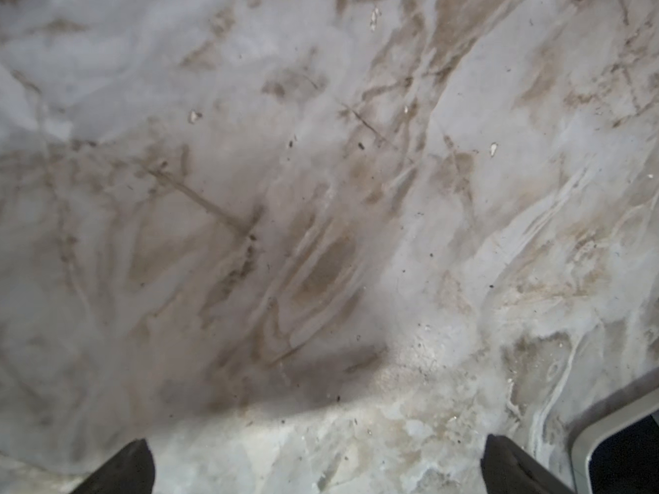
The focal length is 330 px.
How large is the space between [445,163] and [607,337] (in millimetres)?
107

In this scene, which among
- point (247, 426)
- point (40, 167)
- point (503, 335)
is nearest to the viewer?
point (40, 167)

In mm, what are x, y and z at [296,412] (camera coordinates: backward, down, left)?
(-117, 57, 12)

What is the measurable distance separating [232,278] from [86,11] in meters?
0.079

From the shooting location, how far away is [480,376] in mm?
135

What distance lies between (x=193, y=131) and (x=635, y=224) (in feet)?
0.582

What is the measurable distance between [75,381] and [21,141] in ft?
0.220

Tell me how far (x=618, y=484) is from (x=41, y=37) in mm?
262

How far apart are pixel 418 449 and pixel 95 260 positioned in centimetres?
13.3

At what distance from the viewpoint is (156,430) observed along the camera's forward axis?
0.106 m

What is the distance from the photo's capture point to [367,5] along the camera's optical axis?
111mm

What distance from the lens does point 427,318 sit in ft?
0.416

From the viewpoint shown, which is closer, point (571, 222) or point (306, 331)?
point (306, 331)

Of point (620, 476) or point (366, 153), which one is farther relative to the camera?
point (620, 476)

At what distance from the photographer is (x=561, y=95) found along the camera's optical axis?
0.132m

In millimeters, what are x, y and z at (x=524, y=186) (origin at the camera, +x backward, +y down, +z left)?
(-131, -21, -74)

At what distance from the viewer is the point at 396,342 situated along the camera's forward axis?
12.5 centimetres

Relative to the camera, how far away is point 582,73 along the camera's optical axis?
0.436 feet

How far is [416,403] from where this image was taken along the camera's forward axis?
0.129m

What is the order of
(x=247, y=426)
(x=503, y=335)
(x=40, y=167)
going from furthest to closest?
1. (x=503, y=335)
2. (x=247, y=426)
3. (x=40, y=167)

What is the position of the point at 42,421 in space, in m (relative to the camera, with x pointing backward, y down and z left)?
(-0.098, 0.051, 0.090)

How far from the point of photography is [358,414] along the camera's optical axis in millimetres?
124

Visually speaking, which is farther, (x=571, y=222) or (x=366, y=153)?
(x=571, y=222)
